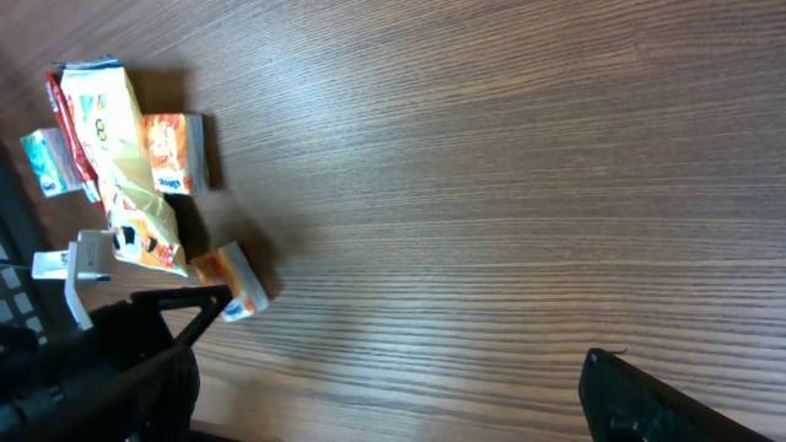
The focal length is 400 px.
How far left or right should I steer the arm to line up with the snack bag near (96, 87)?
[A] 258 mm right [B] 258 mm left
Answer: B
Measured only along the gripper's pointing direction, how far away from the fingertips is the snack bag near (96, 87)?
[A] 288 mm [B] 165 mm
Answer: A
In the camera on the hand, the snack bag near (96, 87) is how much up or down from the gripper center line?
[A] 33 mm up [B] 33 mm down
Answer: A
